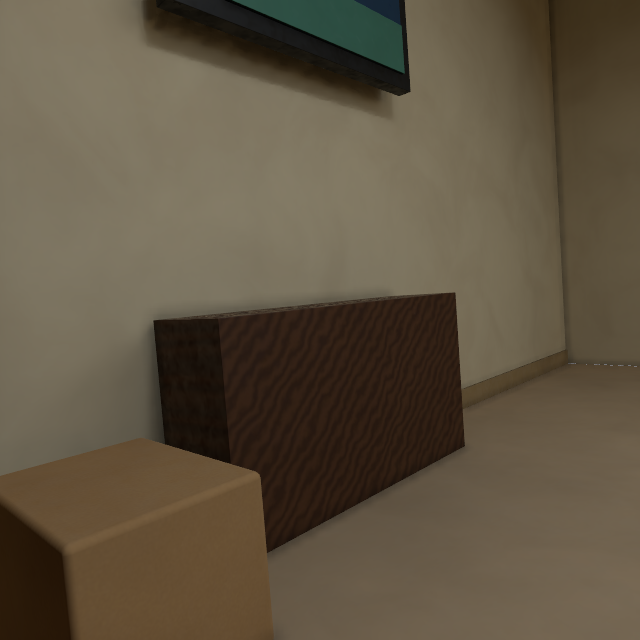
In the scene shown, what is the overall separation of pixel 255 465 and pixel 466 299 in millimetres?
1577

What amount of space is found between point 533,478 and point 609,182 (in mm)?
2321

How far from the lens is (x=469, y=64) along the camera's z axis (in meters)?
2.496

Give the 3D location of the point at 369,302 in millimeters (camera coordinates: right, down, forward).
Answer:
(141, -50, 1475)

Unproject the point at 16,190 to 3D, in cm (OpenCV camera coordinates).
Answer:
(-63.4, -27.1, 108.5)

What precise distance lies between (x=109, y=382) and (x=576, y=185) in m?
3.060

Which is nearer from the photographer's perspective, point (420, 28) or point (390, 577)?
point (390, 577)

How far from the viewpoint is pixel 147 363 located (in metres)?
1.288

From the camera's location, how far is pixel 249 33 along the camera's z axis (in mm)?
1406

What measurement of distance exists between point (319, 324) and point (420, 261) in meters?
0.974

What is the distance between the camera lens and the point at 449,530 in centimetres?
123.7

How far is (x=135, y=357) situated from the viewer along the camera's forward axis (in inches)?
49.85

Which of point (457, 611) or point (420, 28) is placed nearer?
point (457, 611)

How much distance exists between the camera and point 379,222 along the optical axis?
6.467 feet

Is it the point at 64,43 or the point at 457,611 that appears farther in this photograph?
the point at 64,43

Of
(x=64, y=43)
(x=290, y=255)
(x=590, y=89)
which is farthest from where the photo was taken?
(x=590, y=89)

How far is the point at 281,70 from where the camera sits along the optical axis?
5.327 feet

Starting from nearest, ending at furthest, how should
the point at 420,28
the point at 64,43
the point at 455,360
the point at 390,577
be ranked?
the point at 390,577
the point at 64,43
the point at 455,360
the point at 420,28

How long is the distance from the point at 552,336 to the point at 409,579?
8.309 ft

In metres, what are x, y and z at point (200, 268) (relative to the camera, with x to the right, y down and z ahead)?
(-0.323, -0.139, 1.402)

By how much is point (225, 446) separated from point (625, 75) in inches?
125.50

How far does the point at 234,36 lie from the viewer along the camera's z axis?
1495 mm

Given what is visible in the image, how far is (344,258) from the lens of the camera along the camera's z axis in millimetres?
1824
